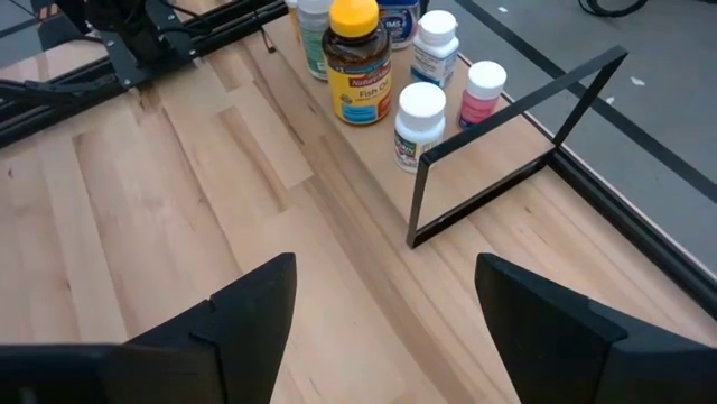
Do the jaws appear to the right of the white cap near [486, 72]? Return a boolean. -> False
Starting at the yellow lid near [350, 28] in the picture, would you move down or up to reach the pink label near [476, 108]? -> Down
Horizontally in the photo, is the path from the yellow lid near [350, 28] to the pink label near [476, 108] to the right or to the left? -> Right
